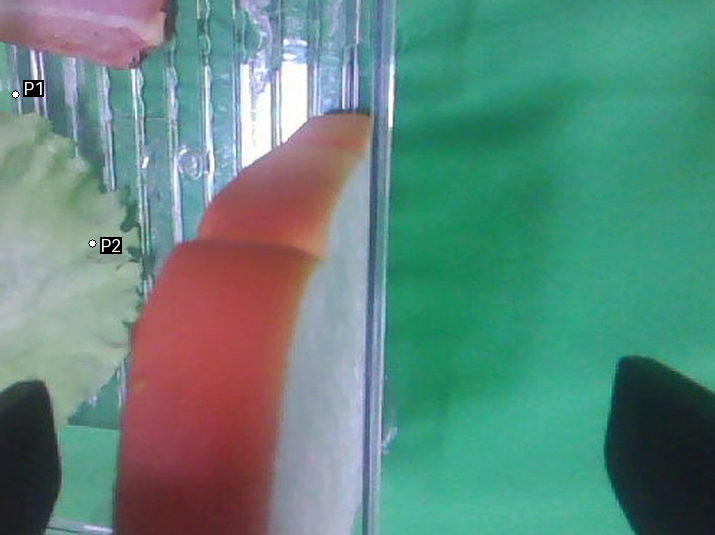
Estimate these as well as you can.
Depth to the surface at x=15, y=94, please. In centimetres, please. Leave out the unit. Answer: 24.4
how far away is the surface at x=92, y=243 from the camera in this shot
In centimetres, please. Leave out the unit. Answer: 24.6
